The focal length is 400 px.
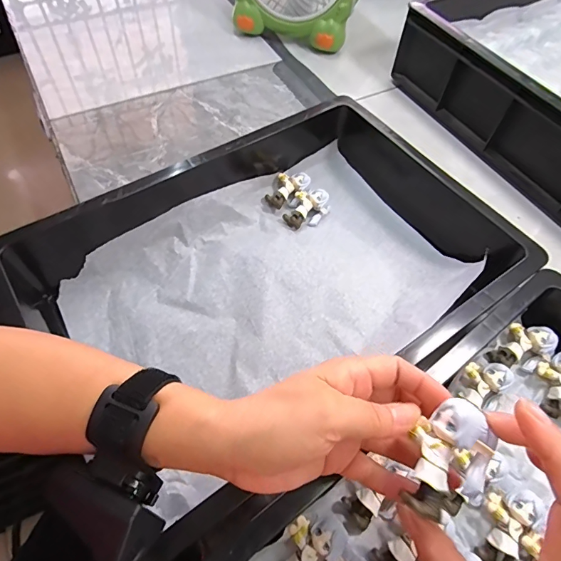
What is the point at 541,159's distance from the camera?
50.8 cm

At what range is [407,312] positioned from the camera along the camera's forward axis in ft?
1.397

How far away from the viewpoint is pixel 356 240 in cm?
48.5

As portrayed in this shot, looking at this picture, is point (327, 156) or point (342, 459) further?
point (327, 156)

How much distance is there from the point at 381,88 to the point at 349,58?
0.102 meters

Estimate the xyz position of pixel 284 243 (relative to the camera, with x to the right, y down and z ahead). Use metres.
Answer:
(0.005, -0.044, 0.462)

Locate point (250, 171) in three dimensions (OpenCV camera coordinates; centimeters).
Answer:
(-4.1, -14.7, 53.2)

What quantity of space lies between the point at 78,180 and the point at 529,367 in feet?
1.957

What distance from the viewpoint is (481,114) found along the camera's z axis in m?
0.560

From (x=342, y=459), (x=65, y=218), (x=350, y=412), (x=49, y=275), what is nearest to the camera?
(x=350, y=412)

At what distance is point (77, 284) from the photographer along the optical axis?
44.3 centimetres

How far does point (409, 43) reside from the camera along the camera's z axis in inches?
24.11

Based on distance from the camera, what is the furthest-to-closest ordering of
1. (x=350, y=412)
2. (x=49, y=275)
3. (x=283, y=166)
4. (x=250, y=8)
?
1. (x=250, y=8)
2. (x=283, y=166)
3. (x=49, y=275)
4. (x=350, y=412)

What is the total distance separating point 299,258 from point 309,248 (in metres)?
0.022

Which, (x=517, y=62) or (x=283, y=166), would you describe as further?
(x=517, y=62)

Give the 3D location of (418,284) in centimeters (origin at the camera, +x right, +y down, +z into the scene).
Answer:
(15.9, 0.4, 45.2)

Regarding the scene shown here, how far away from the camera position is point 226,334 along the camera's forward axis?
41.9 cm

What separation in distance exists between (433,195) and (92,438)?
0.501 m

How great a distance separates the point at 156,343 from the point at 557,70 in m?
0.710

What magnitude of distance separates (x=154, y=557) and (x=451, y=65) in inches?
25.72

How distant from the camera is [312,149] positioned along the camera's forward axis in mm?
526

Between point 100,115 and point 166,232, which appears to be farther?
point 100,115

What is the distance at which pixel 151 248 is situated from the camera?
46.3 centimetres
